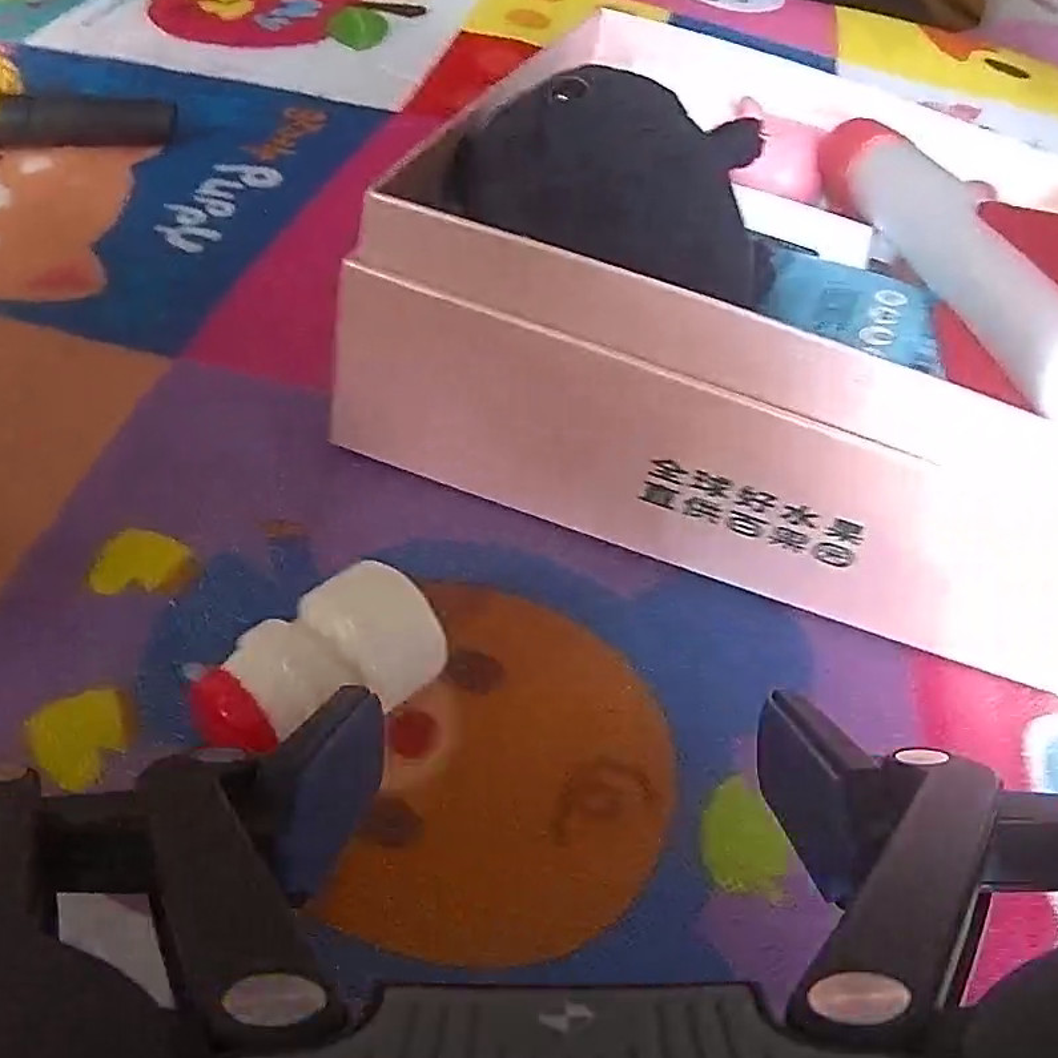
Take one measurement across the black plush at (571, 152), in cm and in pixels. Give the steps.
Real span ≈ 6.5 cm
Edges: (481, 124), (736, 205)
Span in the image = √((736 - 481)² + (205 - 124)²) = 268 px
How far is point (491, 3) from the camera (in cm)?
49.5
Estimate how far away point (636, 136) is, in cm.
22.0
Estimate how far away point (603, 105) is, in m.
0.224
